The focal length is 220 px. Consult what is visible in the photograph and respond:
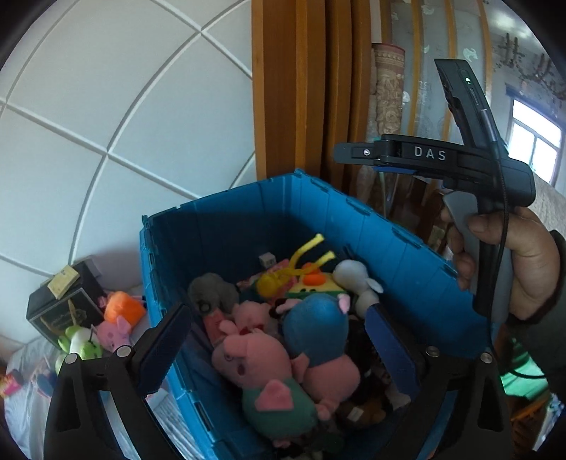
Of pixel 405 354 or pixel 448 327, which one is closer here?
pixel 405 354

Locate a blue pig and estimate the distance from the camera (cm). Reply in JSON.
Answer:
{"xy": [314, 328], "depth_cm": 28.4}

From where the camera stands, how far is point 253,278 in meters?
0.636

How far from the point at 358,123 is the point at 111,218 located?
92.3 cm

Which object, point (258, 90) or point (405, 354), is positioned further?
point (258, 90)

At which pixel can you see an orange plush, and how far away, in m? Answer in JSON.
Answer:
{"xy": [123, 309], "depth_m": 0.469}

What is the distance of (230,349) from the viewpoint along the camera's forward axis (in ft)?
0.836

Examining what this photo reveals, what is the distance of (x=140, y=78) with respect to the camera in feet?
1.159

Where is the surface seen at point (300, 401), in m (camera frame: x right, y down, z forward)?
(0.029, 0.211, 0.233)

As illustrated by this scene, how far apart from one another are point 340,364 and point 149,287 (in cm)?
29.4

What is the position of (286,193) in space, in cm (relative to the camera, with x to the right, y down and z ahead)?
(1.9, -12.9, 57.0)

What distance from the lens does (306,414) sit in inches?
8.86

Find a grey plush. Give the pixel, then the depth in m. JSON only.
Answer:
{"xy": [212, 294], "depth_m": 0.468}

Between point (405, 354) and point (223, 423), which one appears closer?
point (405, 354)

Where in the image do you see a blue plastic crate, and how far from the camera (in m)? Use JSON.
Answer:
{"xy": [407, 262], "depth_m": 0.340}

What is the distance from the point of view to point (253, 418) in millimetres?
226

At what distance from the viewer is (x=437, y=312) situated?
0.975 ft

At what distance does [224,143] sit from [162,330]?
0.652 metres

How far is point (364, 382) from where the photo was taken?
0.930ft

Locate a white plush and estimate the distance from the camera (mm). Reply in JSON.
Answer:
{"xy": [357, 279], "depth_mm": 402}

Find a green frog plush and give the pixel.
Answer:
[79,341]

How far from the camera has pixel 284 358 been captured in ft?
0.872

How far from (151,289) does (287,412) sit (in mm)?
245
